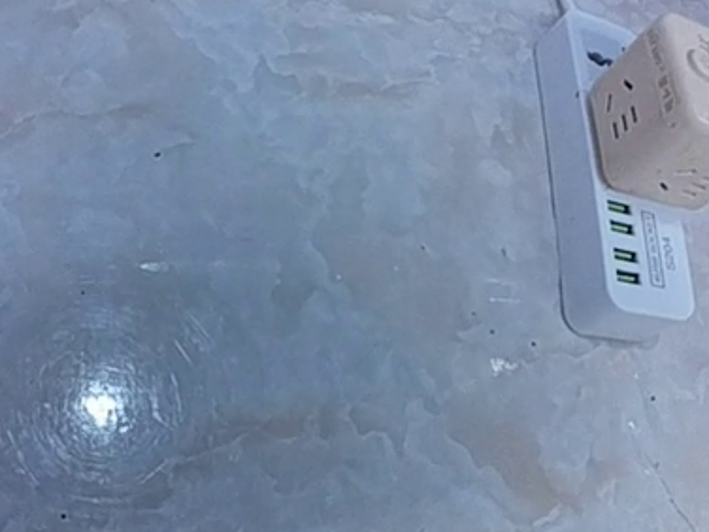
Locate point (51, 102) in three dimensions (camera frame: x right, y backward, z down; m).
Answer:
(-0.119, -0.238, -0.064)

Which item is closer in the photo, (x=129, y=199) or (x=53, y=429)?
(x=53, y=429)

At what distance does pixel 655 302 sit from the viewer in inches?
9.78

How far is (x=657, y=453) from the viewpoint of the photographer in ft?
0.852

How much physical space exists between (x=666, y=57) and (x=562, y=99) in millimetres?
72

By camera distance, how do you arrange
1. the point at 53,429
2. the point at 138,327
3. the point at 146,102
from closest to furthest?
the point at 53,429 < the point at 138,327 < the point at 146,102

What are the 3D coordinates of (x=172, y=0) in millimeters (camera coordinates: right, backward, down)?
(-80, -272, -117)

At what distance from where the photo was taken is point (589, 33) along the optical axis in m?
0.299

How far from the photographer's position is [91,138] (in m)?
0.238

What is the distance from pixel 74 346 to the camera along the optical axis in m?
0.209

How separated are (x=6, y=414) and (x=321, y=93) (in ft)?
0.580

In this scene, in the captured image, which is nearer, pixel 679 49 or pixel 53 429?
pixel 53 429

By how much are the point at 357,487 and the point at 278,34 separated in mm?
191

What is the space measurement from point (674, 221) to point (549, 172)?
0.062 m

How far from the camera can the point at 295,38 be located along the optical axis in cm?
28.2

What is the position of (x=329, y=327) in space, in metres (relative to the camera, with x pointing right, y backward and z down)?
(-0.009, -0.238, 0.022)

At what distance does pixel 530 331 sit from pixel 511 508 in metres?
0.072

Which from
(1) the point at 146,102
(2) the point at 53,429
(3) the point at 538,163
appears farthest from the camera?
(3) the point at 538,163

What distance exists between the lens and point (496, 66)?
0.313 m

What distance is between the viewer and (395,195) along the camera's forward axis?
26.8 cm

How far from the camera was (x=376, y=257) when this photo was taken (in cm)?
25.5

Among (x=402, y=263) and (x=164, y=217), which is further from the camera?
(x=402, y=263)

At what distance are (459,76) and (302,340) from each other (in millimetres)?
150
